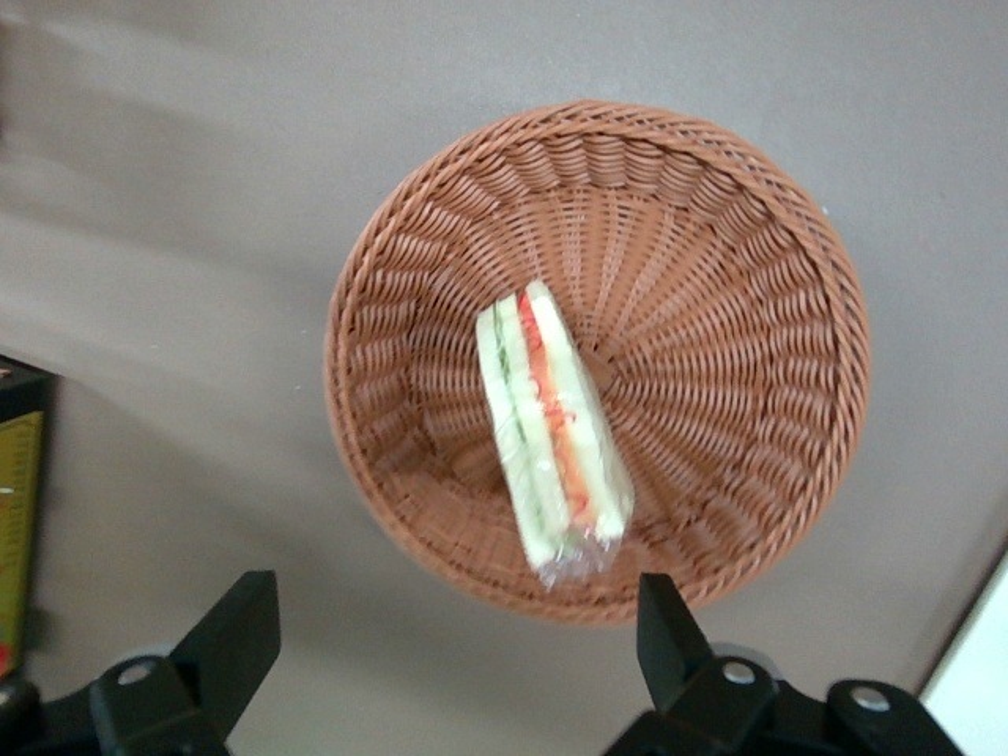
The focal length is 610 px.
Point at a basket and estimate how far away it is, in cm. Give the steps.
Pixel: (741, 315)
Opposite edges: (328, 333), (867, 393)
Size in pixels = sqrt((867 - 328)^2 + (393 - 333)^2) = 542 px
True size: about 28.7 cm
Depth = focal length * true size / size in pixels = 610 * 28.7 / 542 = 32.3 cm
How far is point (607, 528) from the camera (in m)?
0.277
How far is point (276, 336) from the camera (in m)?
0.403
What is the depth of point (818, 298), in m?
0.310
